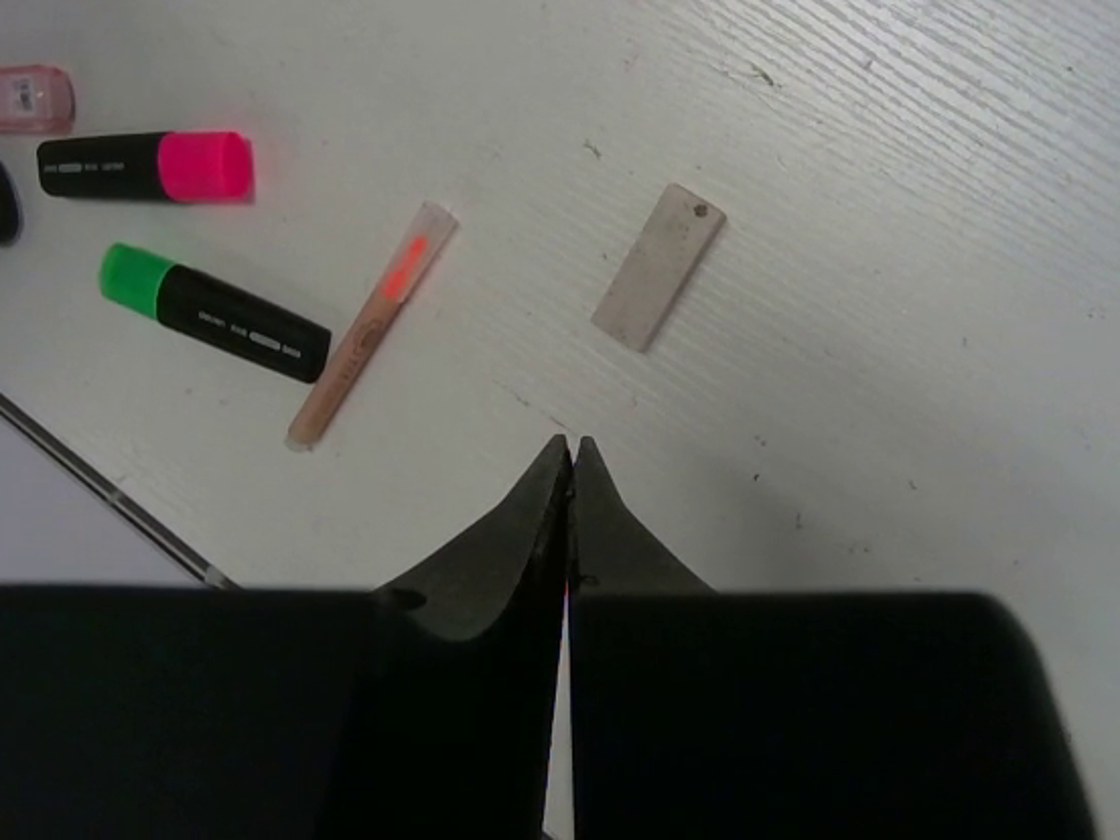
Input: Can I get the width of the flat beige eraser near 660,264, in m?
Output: 0.022 metres.
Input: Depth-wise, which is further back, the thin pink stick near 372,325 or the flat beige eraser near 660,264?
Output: The thin pink stick.
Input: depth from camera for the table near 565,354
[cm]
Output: 28.9 centimetres.
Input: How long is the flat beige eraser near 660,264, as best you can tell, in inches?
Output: 2.1 inches.
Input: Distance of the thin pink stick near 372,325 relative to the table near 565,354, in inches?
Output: 3.0 inches.
